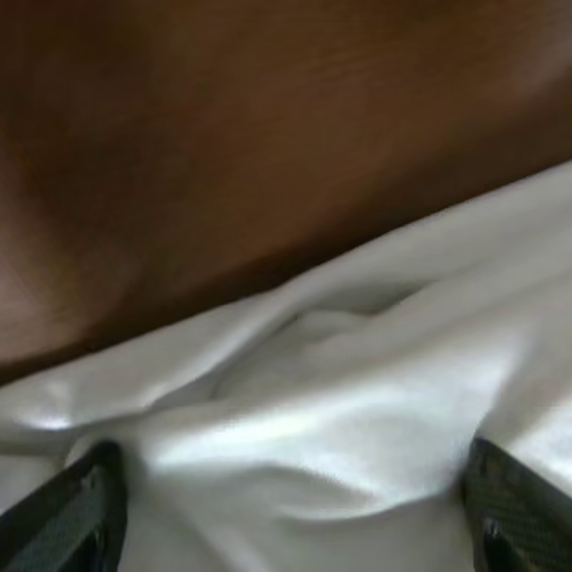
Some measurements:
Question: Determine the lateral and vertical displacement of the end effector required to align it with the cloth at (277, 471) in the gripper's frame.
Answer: 3 mm to the left, 3 mm down.

